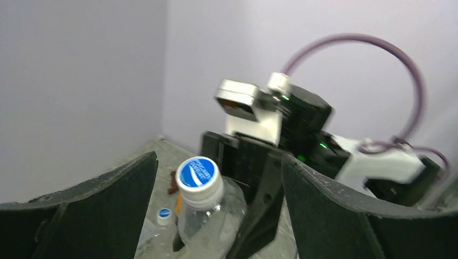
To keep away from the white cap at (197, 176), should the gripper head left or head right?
Right.

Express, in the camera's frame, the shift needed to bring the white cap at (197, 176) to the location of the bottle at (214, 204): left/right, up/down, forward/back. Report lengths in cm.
1.1 centimetres right, 2.1 centimetres down, 0.7 centimetres forward.

